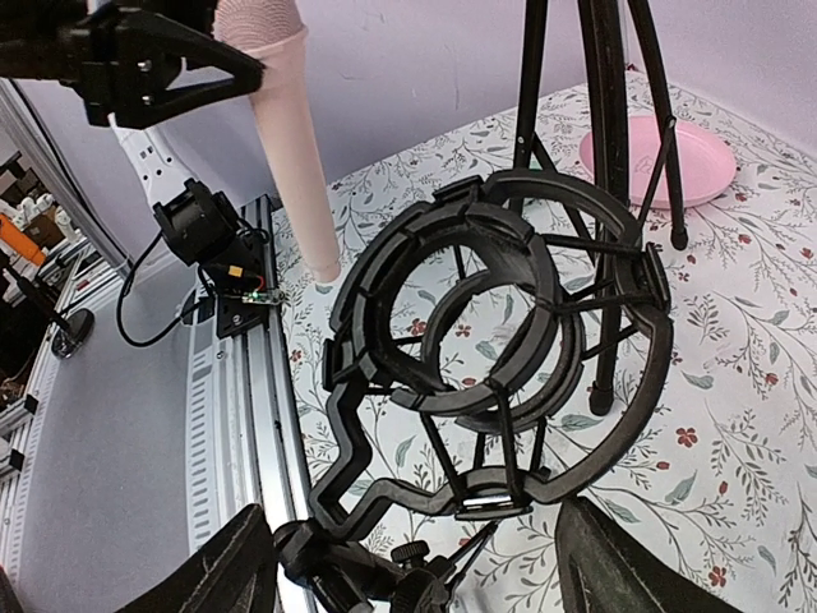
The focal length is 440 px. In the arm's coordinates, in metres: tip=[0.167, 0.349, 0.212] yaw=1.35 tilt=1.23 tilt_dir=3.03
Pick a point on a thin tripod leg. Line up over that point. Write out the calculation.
Thin tripod leg: at (651, 56)
Where the gripper would land: (507, 594)
Error right in the picture ~ 0.166 m
Error up in the picture ~ 0.237 m
Picture right, in the arm's axes = (cos(yaw), sin(yaw)) = (cos(1.35), sin(1.35)) = (0.219, 0.976)
Picture up, in the arm's axes = (-sin(yaw), cos(yaw)) = (-0.976, 0.219)
Move = error right * picture right + error up * picture up = 0.166 * (0.219, 0.976) + 0.237 * (-0.976, 0.219) = (-0.195, 0.214) m
Target = tip + move = (0.167, 0.349) + (-0.195, 0.214) = (-0.028, 0.563) m
Distance to move = sqrt((-0.195)**2 + 0.214**2) = 0.290 m
Lined up before moving (within 0.02 m)? 0.290 >= 0.02, so no
